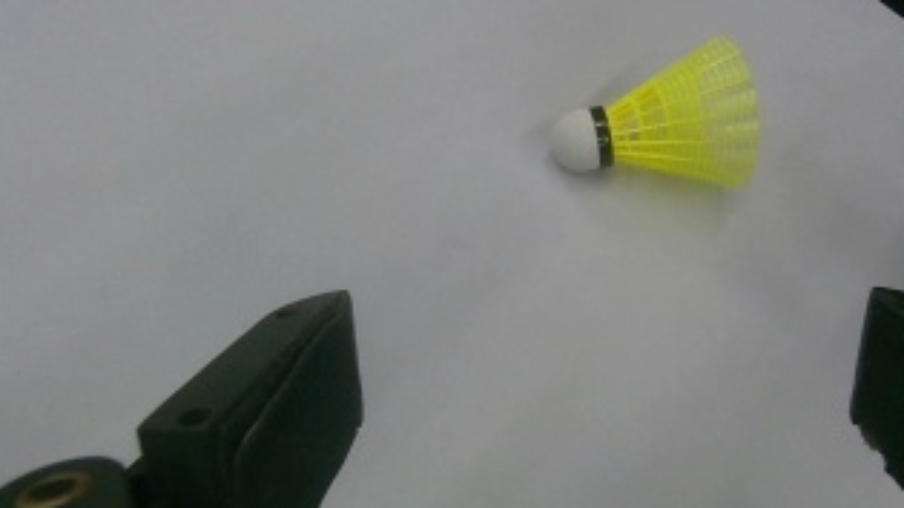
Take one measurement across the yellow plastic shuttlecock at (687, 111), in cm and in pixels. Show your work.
True size ≈ 7.7 cm
Edge pixels: (566, 111), (756, 111)
Size in the image = 756 − 566 = 190 px
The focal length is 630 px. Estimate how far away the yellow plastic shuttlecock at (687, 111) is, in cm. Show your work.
Distance = focal length × true size ÷ size in the image = 630 × 7.7 ÷ 190 = 25.5 cm
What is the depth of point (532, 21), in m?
0.318
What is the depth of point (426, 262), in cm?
23.9
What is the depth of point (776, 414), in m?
0.247
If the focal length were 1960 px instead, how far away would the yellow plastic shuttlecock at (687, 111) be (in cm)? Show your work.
Distance = focal length × true size ÷ size in the image = 1960 × 7.7 ÷ 190 = 79.4 cm
